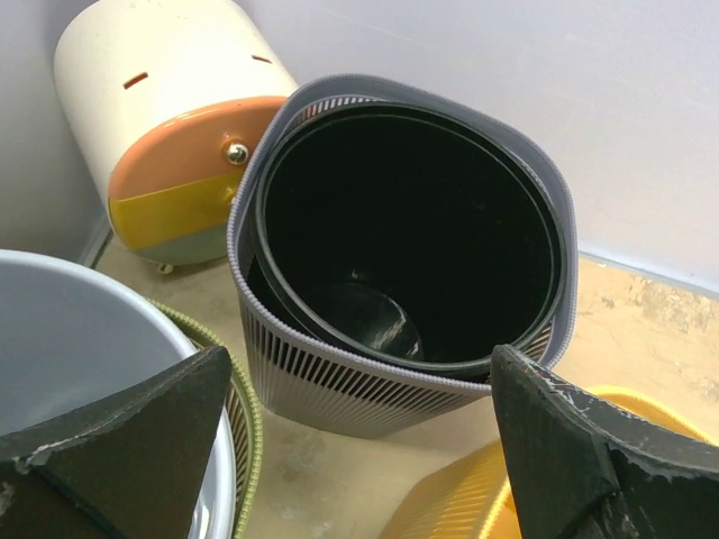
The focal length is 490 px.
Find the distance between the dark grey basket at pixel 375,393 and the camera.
I'd estimate 338 mm.

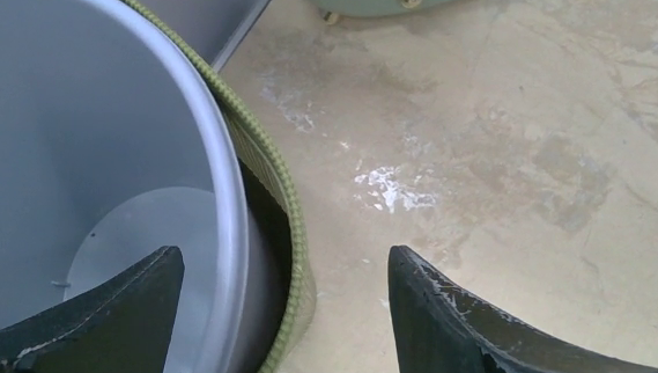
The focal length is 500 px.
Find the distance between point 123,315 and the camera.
I'd estimate 99 mm.

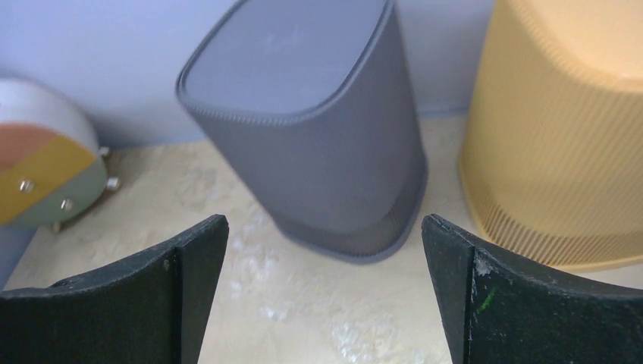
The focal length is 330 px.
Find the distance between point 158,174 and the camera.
I'd estimate 717 mm.

